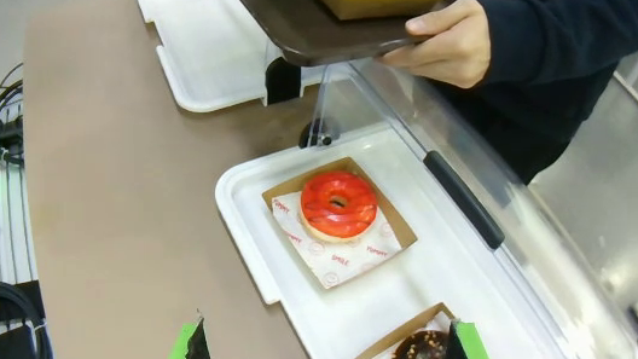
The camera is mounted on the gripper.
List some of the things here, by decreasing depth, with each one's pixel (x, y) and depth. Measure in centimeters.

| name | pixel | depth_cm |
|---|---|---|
| red frosted donut | [337, 206] | 50.6 |
| brown cardboard tray | [404, 233] | 49.9 |

